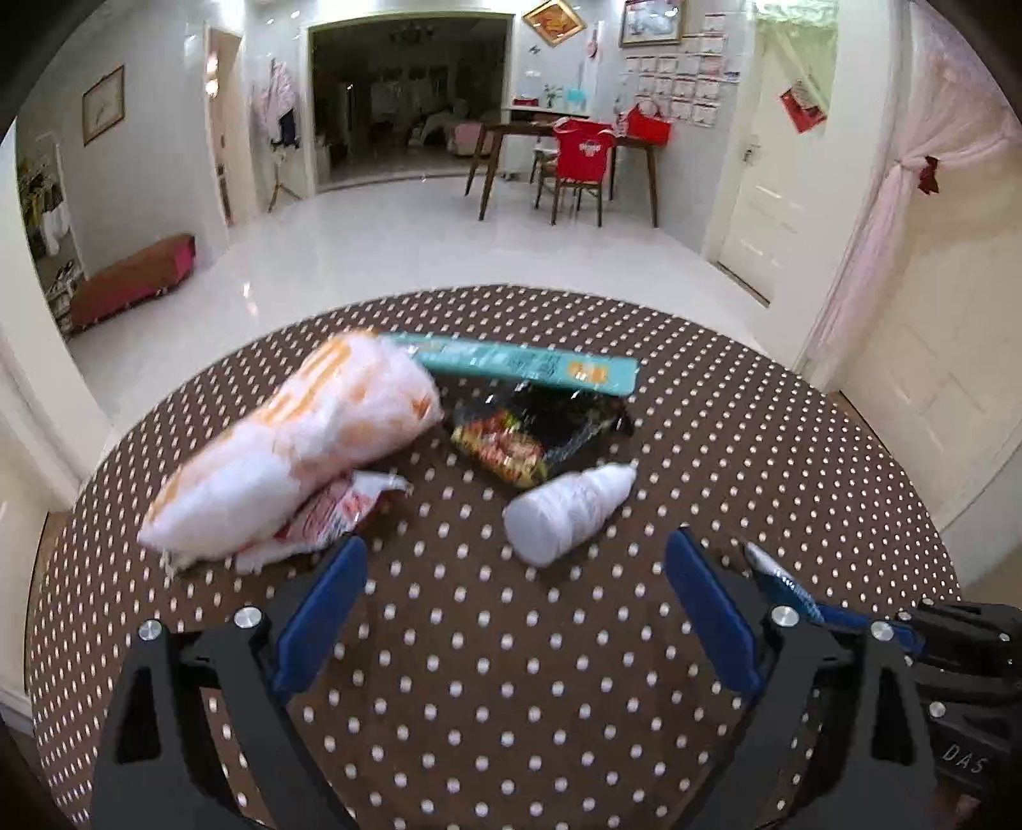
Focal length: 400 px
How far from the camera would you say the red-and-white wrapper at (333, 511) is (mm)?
It's about 132 mm away.
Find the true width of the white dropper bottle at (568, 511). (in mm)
That'd be about 25 mm.
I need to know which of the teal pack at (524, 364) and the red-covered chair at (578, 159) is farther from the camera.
That's the red-covered chair.
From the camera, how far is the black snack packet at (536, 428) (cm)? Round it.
Its depth is about 17 cm.
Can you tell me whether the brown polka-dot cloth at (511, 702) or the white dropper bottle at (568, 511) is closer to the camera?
It's the brown polka-dot cloth.
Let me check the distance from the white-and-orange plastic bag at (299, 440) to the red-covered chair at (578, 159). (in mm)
I'd say 2875 mm.
